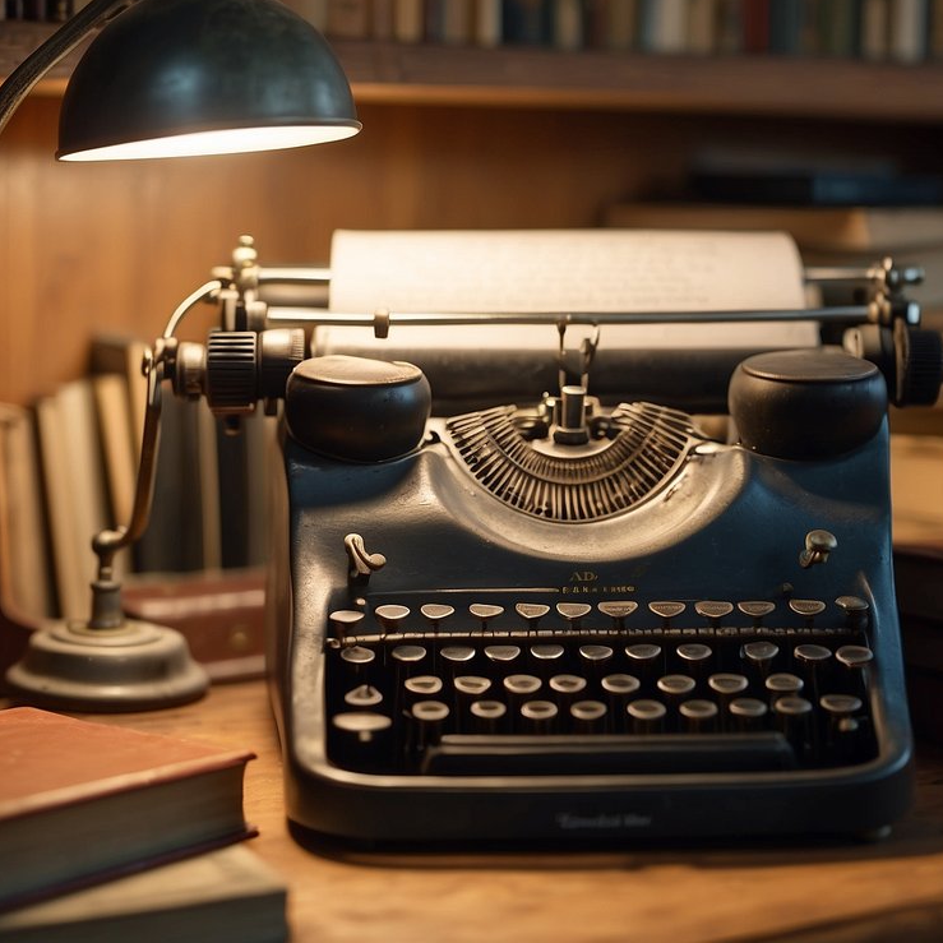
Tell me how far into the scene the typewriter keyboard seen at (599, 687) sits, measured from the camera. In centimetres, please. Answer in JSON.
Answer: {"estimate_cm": 117.6}
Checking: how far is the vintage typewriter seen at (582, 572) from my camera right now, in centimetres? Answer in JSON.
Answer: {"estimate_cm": 119.3}
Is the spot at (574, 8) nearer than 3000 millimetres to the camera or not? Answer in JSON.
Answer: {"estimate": true}
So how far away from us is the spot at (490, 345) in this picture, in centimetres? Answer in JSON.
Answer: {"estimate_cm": 130.0}
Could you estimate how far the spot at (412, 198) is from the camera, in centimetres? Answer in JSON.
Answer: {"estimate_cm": 158.7}
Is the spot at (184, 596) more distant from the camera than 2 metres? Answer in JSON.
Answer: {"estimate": false}
